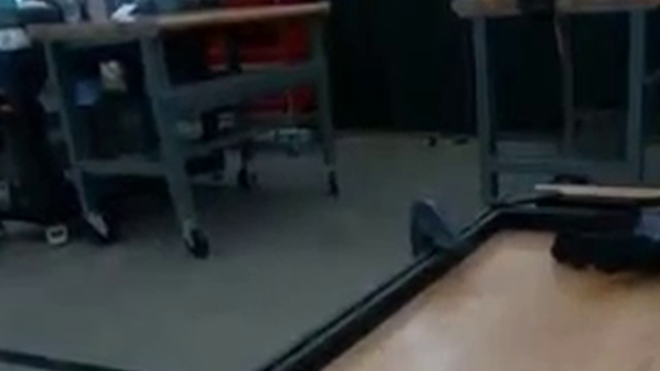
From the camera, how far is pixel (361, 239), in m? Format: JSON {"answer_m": 3.531}
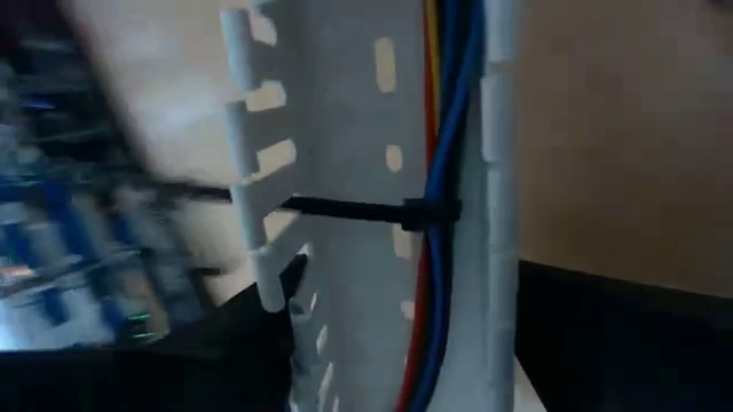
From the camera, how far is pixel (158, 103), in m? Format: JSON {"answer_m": 0.347}
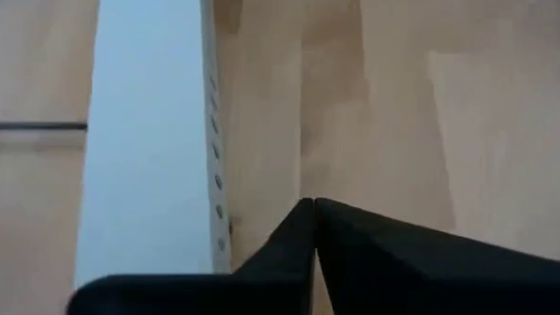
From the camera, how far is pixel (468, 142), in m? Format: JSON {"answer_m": 0.179}
